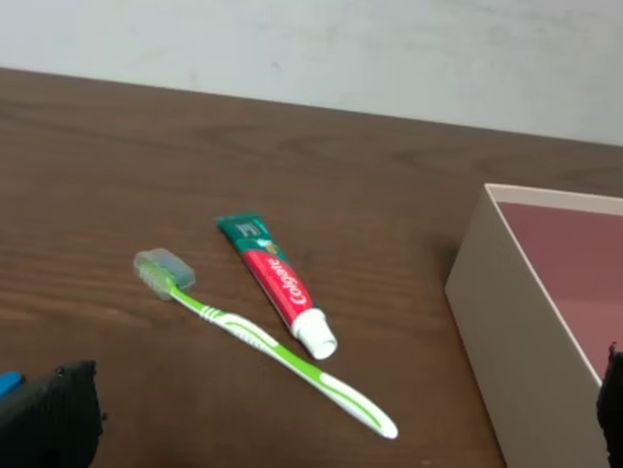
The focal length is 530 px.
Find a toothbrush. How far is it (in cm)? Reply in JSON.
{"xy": [162, 270], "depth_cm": 32.6}
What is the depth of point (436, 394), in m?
0.300
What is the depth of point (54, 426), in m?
0.081
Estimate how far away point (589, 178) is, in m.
0.585
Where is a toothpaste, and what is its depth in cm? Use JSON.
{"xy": [244, 229], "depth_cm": 37.6}
